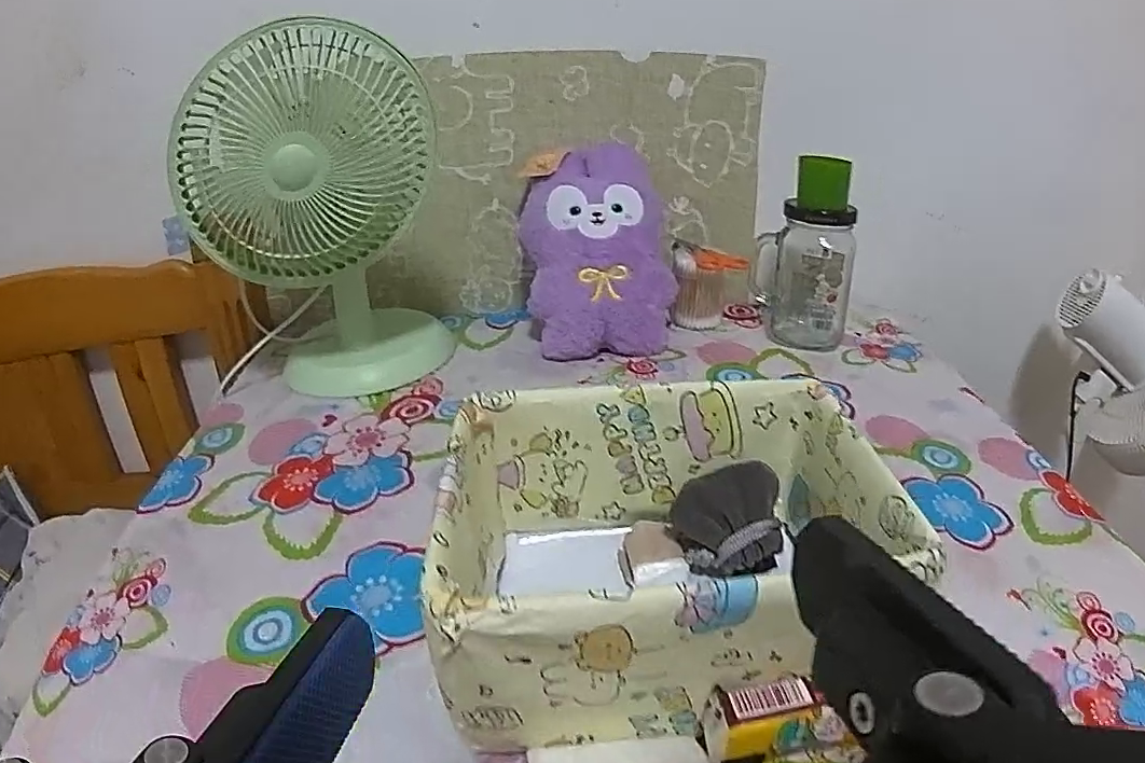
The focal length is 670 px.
Which side border of the image, left or right, has less space between it and the green lid? Answer in JSON.
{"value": "right"}
Seen from the camera, does reaching the green lid from its right put the hand between the green desk fan and the green lid? Answer in JSON.
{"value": "no"}
To line the green desk fan up horizontally with the purple plush toy in the image, which way should it slide, left or right? Answer in JSON.
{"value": "right"}
Pulled directly away from the camera, would the purple plush toy lead the way ahead of the green desk fan? Answer in JSON.
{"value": "yes"}
If someone denied that the purple plush toy is farther from the camera than the green desk fan, would they be right or wrong? Answer in JSON.
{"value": "wrong"}
